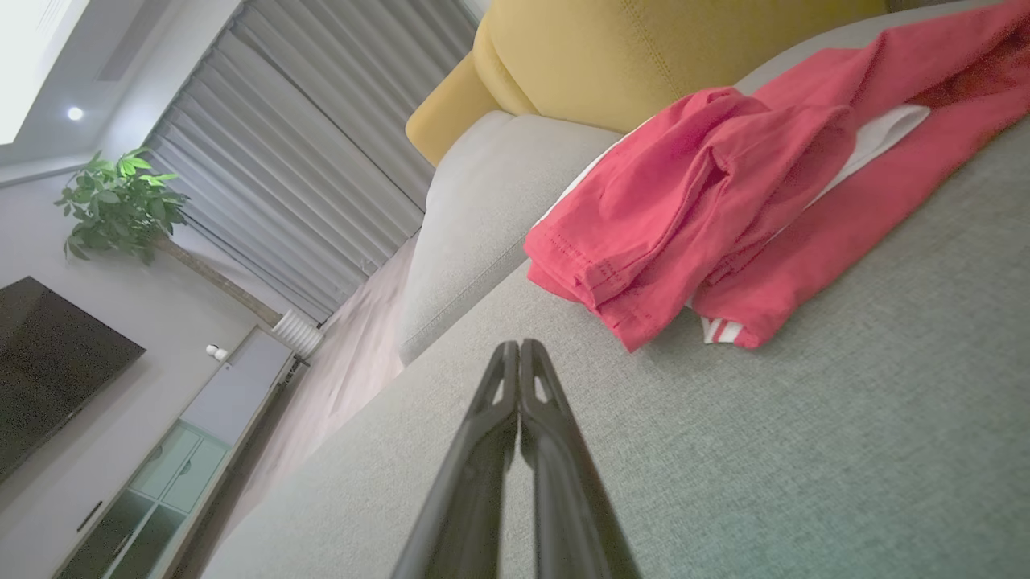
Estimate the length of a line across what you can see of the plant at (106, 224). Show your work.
Actual span ~ 81.3 cm
Endpoints: (79, 257), (153, 170)
Span in pixels = sqrt((153 - 79)**2 + (257 - 170)**2) = 114 px
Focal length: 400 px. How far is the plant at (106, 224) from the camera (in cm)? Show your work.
Depth = focal length * actual span / span in pixels = 400 * 81.3 / 114 = 285.3 cm
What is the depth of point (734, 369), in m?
0.179
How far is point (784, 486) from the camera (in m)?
0.141
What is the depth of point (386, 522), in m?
0.280
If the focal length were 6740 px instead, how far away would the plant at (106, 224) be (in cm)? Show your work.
Depth = focal length * actual span / span in pixels = 6740 * 81.3 / 114 = 4806.7 cm
